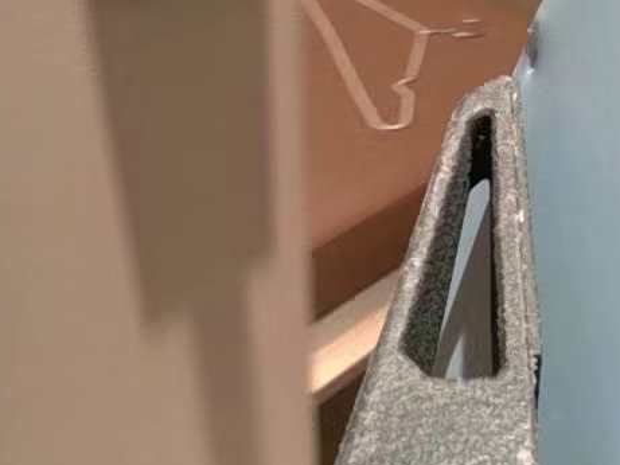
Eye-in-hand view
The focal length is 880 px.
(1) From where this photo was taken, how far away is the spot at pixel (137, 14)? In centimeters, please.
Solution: 34.2 cm
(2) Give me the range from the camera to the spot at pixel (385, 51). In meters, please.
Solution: 0.998 m
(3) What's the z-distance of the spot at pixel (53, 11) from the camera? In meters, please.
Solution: 0.319 m
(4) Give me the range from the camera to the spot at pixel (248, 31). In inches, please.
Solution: 15.2 in
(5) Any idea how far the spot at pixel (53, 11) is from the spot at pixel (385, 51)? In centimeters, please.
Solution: 71.4 cm
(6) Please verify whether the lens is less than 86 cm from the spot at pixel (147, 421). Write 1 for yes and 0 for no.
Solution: 1
